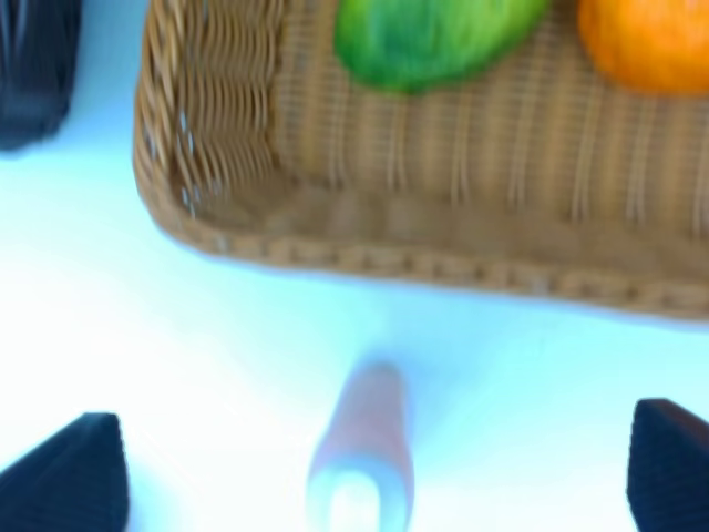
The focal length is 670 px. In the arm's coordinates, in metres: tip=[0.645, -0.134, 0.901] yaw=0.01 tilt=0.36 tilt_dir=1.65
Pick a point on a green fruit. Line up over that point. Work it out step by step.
Green fruit: at (397, 44)
Spot straight below the gripper: (374, 330)
Error right in the image: about 0.008 m
Error up in the image: about 0.102 m
Image right, in the arm's axes = (cos(yaw), sin(yaw)) = (cos(0.01), sin(0.01)) = (1.000, 0.010)
Image up, in the arm's axes = (-sin(yaw), cos(yaw)) = (-0.010, 1.000)
Move = error right * image right + error up * image up = 0.008 * (1.000, 0.010) + 0.102 * (-0.010, 1.000) = (0.007, 0.102) m
Goal = tip + move = (0.645, -0.134) + (0.007, 0.102) = (0.652, -0.032) m
Distance to move = sqrt(0.007^2 + 0.102^2) = 0.102 m
Lined up before the move (within 0.02 m)? 0.102 >= 0.02, so no
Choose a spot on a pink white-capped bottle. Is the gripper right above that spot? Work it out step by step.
Pink white-capped bottle: at (360, 479)
Spot straight below the gripper: (374, 330)
Error right in the image: about -0.004 m
Error up in the image: about -0.026 m
Image right, in the arm's axes = (cos(yaw), sin(yaw)) = (cos(0.01), sin(0.01)) = (1.000, 0.010)
Image up, in the arm's axes = (-sin(yaw), cos(yaw)) = (-0.010, 1.000)
Move = error right * image right + error up * image up = -0.004 * (1.000, 0.010) + (-0.026) * (-0.010, 1.000) = (-0.004, -0.026) m
Goal = tip + move = (0.645, -0.134) + (-0.004, -0.026) = (0.641, -0.160) m
Distance to move = sqrt((-0.004)^2 + (-0.026)^2) = 0.026 m
Lined up (within 0.02 m)? 0.026 >= 0.02, so no
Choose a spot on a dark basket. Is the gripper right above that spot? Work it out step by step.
Dark basket: at (38, 28)
Spot straight below the gripper: (374, 330)
Error right in the image: about -0.117 m
Error up in the image: about 0.113 m
Image right, in the arm's axes = (cos(yaw), sin(yaw)) = (cos(0.01), sin(0.01)) = (1.000, 0.010)
Image up, in the arm's axes = (-sin(yaw), cos(yaw)) = (-0.010, 1.000)
Move = error right * image right + error up * image up = -0.117 * (1.000, 0.010) + 0.113 * (-0.010, 1.000) = (-0.118, 0.112) m
Goal = tip + move = (0.645, -0.134) + (-0.118, 0.112) = (0.527, -0.022) m
Distance to move = sqrt((-0.118)^2 + 0.112^2) = 0.163 m
Lined up (within 0.02 m)? 0.163 >= 0.02, so no
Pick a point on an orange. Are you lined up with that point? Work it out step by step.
Orange: at (648, 44)
Spot straight below the gripper: (374, 330)
Error right in the image: about 0.090 m
Error up in the image: about 0.101 m
Image right, in the arm's axes = (cos(yaw), sin(yaw)) = (cos(0.01), sin(0.01)) = (1.000, 0.010)
Image up, in the arm's axes = (-sin(yaw), cos(yaw)) = (-0.010, 1.000)
Move = error right * image right + error up * image up = 0.090 * (1.000, 0.010) + 0.101 * (-0.010, 1.000) = (0.089, 0.102) m
Goal = tip + move = (0.645, -0.134) + (0.089, 0.102) = (0.734, -0.032) m
Distance to move = sqrt(0.089^2 + 0.102^2) = 0.135 m
Lined up (within 0.02 m)? 0.135 >= 0.02, so no
